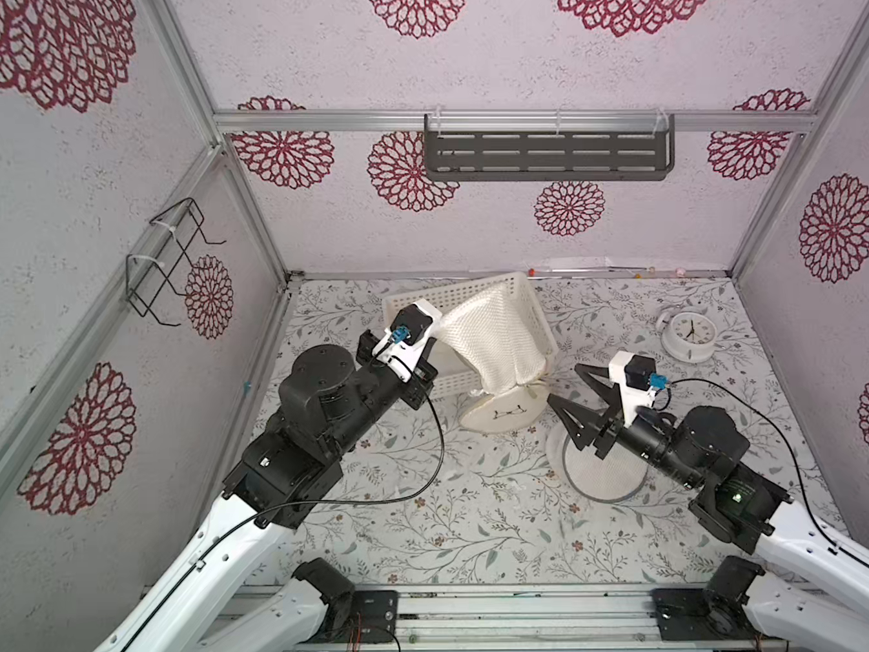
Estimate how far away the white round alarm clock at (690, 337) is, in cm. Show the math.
Physical size ≈ 11.6 cm
Opposite edges: (662, 337), (717, 337)
Apparent size = 717 - 662 = 55 px
Focal length ≈ 480 px
Depth = focal length * physical size / apparent size = 480 * 11.6 / 55 = 101.2 cm
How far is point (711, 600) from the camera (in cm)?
68.0
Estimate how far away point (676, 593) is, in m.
0.771
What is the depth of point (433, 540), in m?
0.832
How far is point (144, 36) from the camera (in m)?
0.783
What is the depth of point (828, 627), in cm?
55.6
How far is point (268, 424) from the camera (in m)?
0.491
